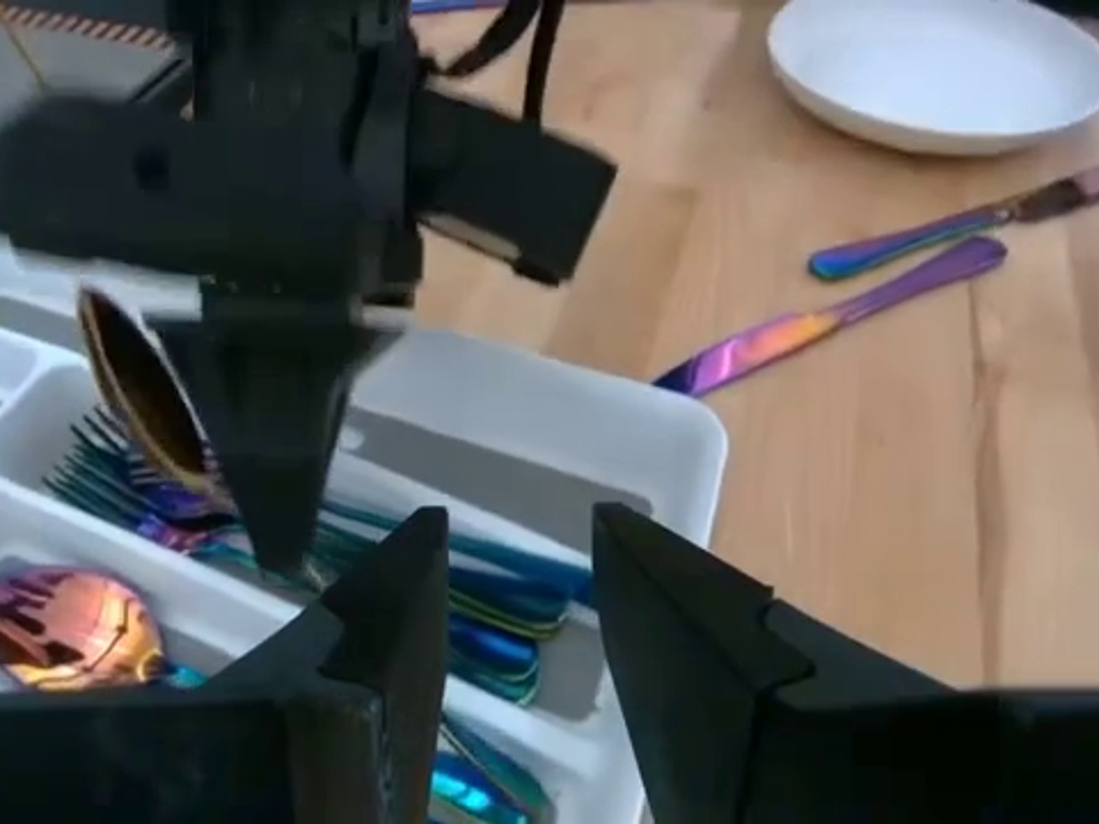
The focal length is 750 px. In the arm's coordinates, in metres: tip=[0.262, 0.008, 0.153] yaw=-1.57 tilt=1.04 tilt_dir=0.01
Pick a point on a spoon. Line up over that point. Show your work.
Spoon: pixel (145, 390)
Spot straight below the gripper: (496, 791)
Offset right in the picture ~ -0.102 m
Offset up in the picture ~ 0.089 m
Picture right, in the arm's axes = (cos(yaw), sin(yaw)) = (cos(-1.57), sin(-1.57)) = (0.001, -1.000)
Picture up, in the arm's axes = (-sin(yaw), cos(yaw)) = (1.000, 0.001)
Move = offset right * picture right + offset up * picture up = -0.102 * (0.001, -1.000) + 0.089 * (1.000, 0.001) = (0.089, 0.102) m
Target = tip + move = (0.262, 0.008) + (0.089, 0.102) = (0.351, 0.110) m
Length of the move = sqrt(0.089**2 + 0.102**2) = 0.135 m
Already lined up (within 0.02 m)? 0.135 >= 0.02, so no
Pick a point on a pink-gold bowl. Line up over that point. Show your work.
Pink-gold bowl: pixel (62, 630)
Spot straight below the gripper: (496, 791)
Offset right in the picture ~ -0.142 m
Offset up in the picture ~ 0.046 m
Picture right, in the arm's axes = (cos(yaw), sin(yaw)) = (cos(-1.57), sin(-1.57)) = (0.001, -1.000)
Picture up, in the arm's axes = (-sin(yaw), cos(yaw)) = (1.000, 0.001)
Move = offset right * picture right + offset up * picture up = -0.142 * (0.001, -1.000) + 0.046 * (1.000, 0.001) = (0.046, 0.142) m
Target = tip + move = (0.262, 0.008) + (0.046, 0.142) = (0.308, 0.150) m
Length of the move = sqrt(0.046**2 + 0.142**2) = 0.149 m
Already lined up (within 0.02 m)? 0.149 >= 0.02, so no
